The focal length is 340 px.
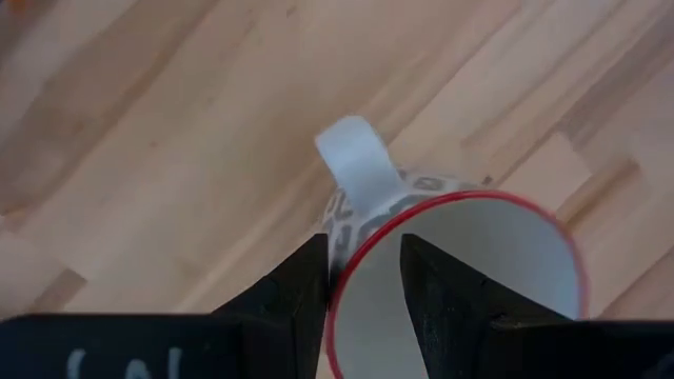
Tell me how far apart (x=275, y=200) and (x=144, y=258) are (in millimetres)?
83

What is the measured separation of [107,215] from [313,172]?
117mm

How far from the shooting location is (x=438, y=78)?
0.20 metres

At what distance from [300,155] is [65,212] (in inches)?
5.23

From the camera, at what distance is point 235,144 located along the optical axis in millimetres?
189

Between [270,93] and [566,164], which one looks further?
[566,164]

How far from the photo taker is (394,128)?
0.20m

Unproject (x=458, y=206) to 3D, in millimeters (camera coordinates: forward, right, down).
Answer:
(104, 36, 4)

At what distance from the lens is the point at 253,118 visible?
187 mm

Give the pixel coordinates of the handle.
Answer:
[356, 163]

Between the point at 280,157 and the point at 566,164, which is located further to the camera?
the point at 566,164

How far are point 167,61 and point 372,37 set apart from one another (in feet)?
0.35

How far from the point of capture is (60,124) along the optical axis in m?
0.17

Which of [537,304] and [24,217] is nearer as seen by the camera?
[537,304]

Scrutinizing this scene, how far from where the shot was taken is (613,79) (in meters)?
0.21

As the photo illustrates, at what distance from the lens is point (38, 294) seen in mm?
195

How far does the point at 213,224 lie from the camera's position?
198 millimetres

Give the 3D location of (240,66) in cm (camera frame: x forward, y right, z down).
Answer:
(17.9, -5.2, -6.7)
